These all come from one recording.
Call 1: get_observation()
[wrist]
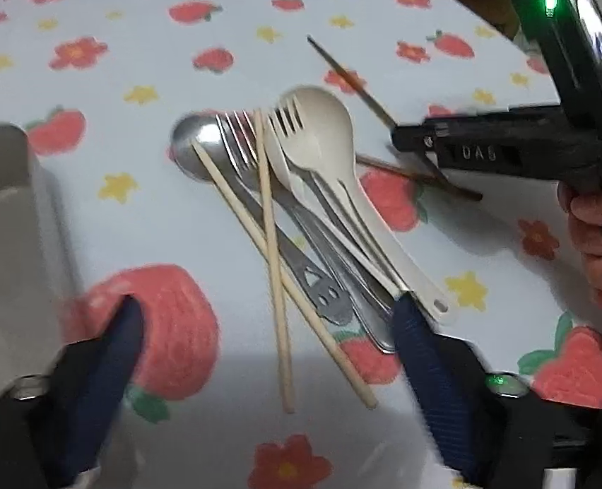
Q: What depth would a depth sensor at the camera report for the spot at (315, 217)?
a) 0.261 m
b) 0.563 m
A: a
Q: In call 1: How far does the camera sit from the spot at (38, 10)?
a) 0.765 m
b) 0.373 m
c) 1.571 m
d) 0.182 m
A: b
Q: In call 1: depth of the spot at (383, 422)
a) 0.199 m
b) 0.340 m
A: a
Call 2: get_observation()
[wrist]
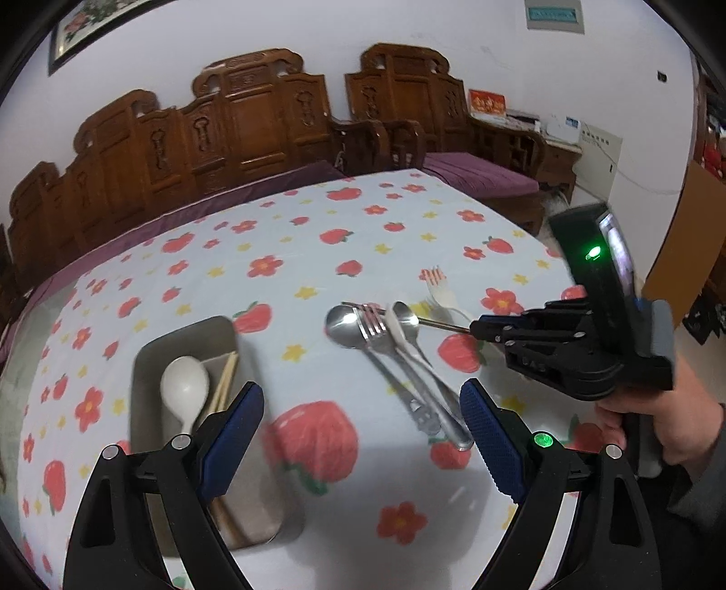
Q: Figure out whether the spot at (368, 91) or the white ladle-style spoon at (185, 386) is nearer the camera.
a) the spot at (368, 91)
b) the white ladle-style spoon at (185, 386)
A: b
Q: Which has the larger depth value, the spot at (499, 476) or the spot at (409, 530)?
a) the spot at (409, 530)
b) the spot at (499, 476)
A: a
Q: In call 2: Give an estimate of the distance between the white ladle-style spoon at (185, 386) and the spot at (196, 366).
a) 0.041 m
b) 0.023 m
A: b
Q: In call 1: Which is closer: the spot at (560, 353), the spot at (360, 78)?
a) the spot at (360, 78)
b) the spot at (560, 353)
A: b
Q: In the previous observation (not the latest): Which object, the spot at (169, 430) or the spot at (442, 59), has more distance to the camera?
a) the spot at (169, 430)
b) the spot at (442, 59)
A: b
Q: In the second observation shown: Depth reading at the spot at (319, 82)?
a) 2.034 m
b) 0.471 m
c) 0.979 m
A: c
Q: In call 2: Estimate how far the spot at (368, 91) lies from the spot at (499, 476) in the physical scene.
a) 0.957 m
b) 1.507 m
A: b
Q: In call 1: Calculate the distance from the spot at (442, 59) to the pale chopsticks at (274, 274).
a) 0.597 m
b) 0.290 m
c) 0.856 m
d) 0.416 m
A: b
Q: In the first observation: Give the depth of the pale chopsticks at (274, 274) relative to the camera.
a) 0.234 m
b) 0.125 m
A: a
